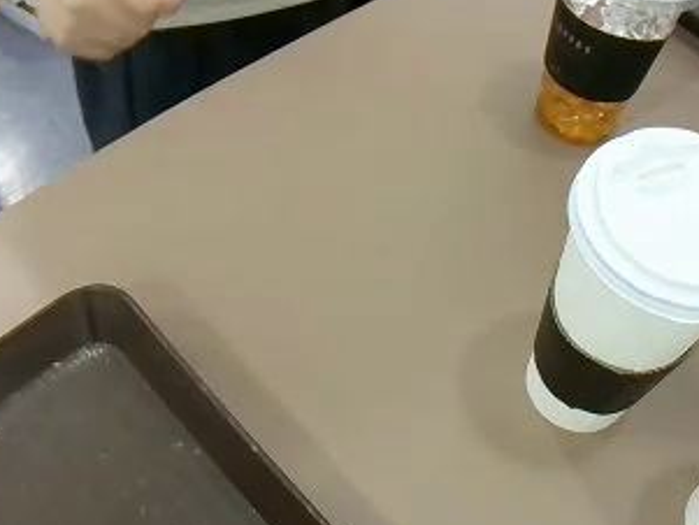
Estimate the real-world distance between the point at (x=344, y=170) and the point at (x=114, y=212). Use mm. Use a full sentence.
The distance from the point at (x=344, y=170) to the point at (x=114, y=212) is 148 mm.
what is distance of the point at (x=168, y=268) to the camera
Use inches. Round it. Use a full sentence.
From where the picture was taken, the point at (x=168, y=268) is about 19 in away.
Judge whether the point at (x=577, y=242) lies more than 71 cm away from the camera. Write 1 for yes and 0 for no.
0
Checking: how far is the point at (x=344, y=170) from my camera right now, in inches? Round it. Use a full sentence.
The point at (x=344, y=170) appears at a camera distance of 21 in.
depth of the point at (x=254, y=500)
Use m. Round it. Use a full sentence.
The depth of the point at (x=254, y=500) is 0.41 m.
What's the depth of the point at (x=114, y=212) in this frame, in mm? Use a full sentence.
The point at (x=114, y=212) is at a depth of 514 mm.
